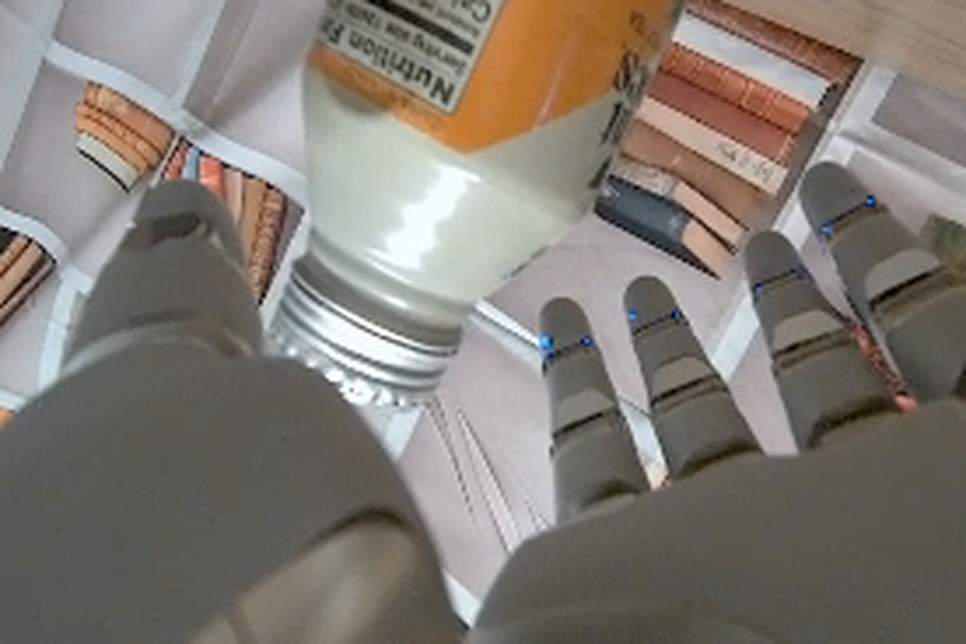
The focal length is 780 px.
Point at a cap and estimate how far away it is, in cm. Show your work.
Position in the image: (379, 355)
Edge pixels: (282, 304), (438, 384)
Span in the image = √((438 - 282)² + (384 - 304)²) = 175 px
Real span ≈ 3.3 cm
Distance = focal length × real span / span in the image = 780 × 3.3 / 175 = 14.7 cm
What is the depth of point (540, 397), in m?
0.496
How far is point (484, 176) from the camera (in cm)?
13.6
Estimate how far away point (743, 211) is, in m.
0.451
